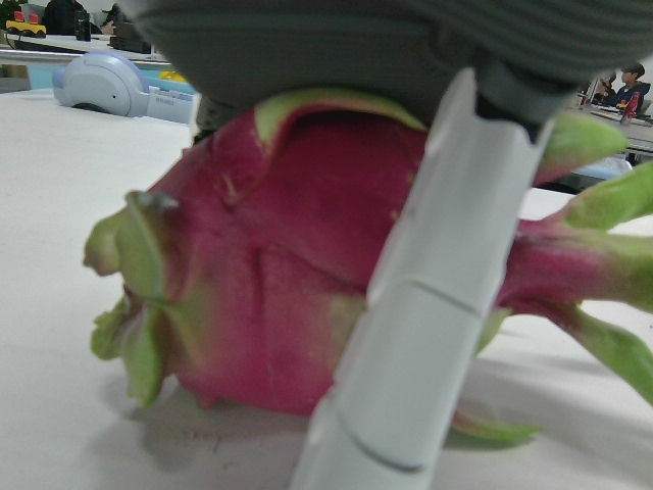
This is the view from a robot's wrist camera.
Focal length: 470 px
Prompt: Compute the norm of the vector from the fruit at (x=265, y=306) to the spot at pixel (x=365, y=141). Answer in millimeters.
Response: It's about 47 millimeters.

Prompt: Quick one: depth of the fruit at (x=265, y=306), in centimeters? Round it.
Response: Around 12 centimeters.

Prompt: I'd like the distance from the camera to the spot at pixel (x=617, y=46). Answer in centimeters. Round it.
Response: About 7 centimeters from the camera.

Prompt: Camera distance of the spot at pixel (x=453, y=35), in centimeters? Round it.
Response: 8 centimeters, roughly.

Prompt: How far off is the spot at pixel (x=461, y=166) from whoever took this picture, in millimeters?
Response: Depth: 70 millimeters.

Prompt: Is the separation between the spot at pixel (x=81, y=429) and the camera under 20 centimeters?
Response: Yes.

